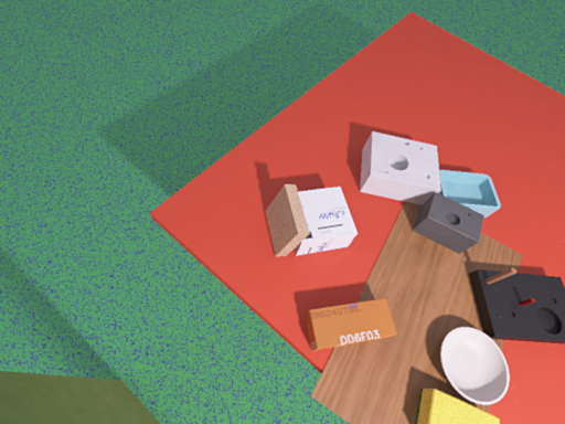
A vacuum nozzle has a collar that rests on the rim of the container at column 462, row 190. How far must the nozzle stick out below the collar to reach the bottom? Approx. 0.03 m
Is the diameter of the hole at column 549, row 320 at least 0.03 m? Yes
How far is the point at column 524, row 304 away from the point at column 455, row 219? Approx. 0.18 m
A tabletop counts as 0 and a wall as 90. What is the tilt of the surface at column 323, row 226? Approx. 0°
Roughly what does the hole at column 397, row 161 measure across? Approx. 0.05 m
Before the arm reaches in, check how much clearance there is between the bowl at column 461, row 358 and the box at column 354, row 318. Approx. 0.08 m
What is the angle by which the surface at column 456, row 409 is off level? Approx. 0°
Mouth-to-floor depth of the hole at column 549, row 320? Approx. 0.01 m
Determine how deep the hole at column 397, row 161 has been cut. Approx. 0.03 m
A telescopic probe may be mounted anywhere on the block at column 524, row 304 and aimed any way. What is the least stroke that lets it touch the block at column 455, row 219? Approx. 0.04 m
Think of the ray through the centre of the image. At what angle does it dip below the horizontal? Approx. 60°
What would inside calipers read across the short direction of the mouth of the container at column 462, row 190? Approx. 0.08 m
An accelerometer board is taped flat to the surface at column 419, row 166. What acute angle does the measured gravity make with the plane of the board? Approx. 90°
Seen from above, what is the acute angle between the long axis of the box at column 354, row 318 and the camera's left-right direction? Approx. 10°
